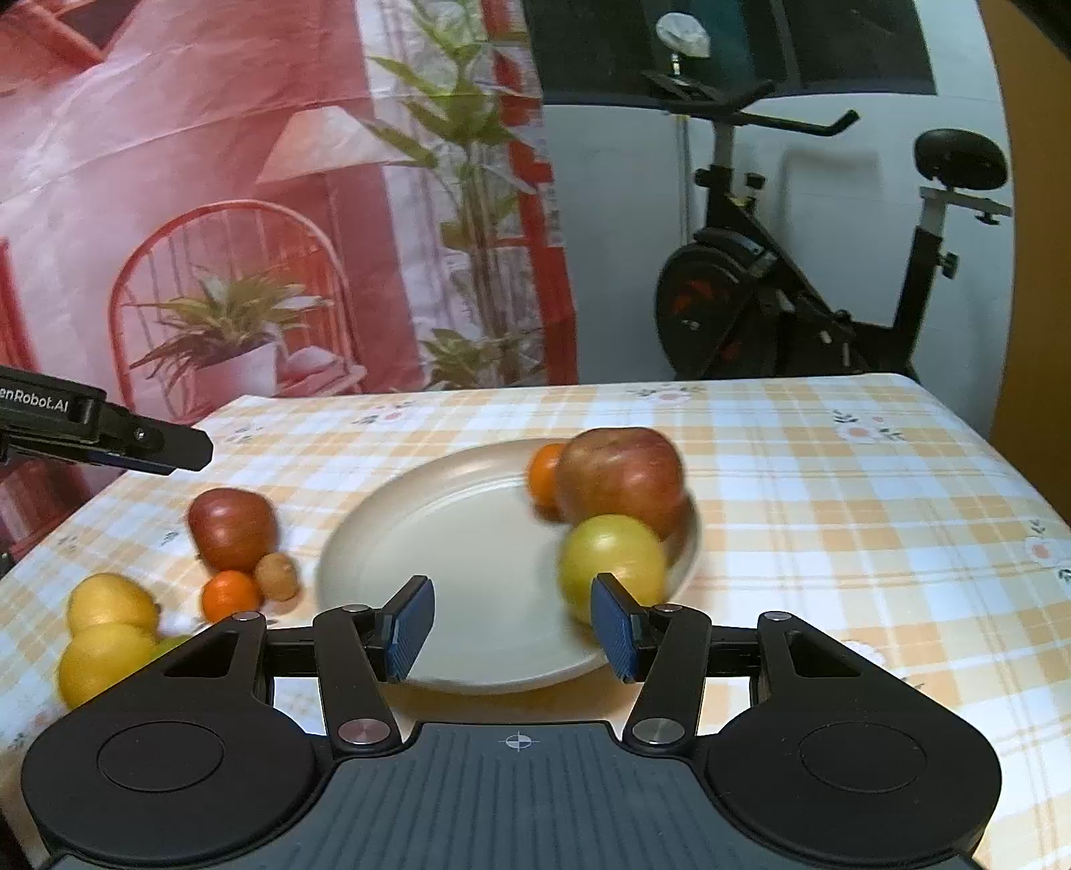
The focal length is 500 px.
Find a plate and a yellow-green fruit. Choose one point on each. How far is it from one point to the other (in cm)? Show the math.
Plate: at (468, 549), depth ≈ 27.0 cm
Yellow-green fruit: at (613, 559), depth ≈ 18.5 cm
Gap in the image plane ≈ 6.3 cm
Depth gap = 27.0 - 18.5 = 8.5 cm
Distance = sqrt(gap in the image plane^2 + depth gap^2) = sqrt(6.3^2 + 8.5^2) = 10.6 cm
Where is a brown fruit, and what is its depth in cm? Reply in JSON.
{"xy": [276, 576], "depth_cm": 24.9}
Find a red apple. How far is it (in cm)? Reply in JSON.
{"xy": [231, 528], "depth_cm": 24.9}
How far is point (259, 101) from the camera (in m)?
0.552
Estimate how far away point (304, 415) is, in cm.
54.1
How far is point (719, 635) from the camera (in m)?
0.088
